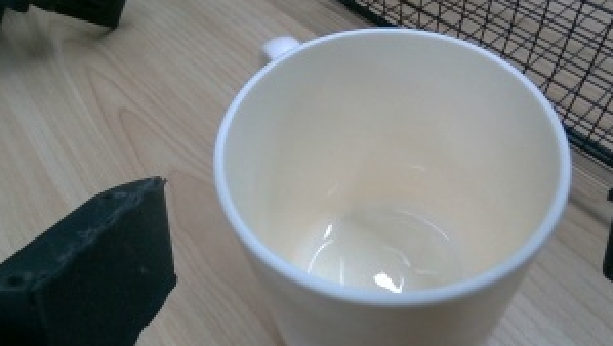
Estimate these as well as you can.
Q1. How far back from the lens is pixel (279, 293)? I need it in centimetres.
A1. It's about 9.7 cm away.

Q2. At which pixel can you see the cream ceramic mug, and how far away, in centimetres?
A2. (392, 203), 18.2 cm

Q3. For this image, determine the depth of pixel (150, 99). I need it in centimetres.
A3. The camera is 25.8 cm from pixel (150, 99).

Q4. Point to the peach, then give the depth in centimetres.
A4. This photo doesn't show any peach.

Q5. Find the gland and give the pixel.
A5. I can't see the gland here.

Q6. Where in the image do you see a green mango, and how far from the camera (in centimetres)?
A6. I can't see the green mango here.

